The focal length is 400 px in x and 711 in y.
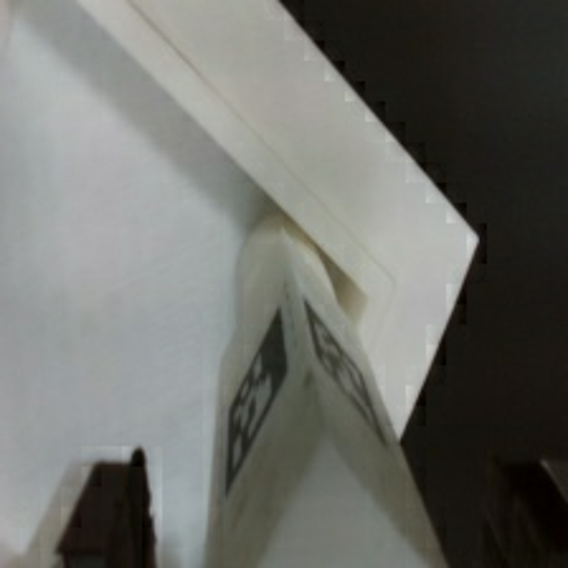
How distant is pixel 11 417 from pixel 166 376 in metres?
0.056

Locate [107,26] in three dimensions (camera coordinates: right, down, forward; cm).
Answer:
(-4.7, -3.7, 10.5)

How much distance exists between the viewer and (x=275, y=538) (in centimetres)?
6.0

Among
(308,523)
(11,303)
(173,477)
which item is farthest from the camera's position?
(173,477)

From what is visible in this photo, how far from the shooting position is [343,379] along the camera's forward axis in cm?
8.3

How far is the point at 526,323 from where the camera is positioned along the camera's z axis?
17.2 centimetres

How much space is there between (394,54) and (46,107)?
0.387 ft

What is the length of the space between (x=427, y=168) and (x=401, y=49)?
0.027m

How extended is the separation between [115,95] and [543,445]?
0.650 ft

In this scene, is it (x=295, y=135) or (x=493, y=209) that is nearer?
(x=295, y=135)

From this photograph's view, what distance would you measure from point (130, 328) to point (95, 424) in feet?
0.087

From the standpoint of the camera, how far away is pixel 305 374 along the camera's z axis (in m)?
0.070

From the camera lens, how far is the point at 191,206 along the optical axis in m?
0.143

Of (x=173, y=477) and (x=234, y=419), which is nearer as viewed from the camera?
(x=234, y=419)

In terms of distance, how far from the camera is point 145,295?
0.480 ft

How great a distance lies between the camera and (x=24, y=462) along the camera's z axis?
152 millimetres

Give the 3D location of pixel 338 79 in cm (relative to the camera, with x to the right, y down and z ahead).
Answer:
(1.4, -3.2, 11.5)

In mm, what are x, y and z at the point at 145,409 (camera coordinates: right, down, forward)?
(-55, 28, 155)

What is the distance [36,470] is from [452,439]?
0.559ft

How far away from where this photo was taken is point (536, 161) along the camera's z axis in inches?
6.26

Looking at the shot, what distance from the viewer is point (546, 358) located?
0.177m

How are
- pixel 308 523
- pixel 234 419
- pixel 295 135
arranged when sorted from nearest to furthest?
1. pixel 308 523
2. pixel 234 419
3. pixel 295 135

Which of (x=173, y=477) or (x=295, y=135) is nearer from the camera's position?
(x=295, y=135)
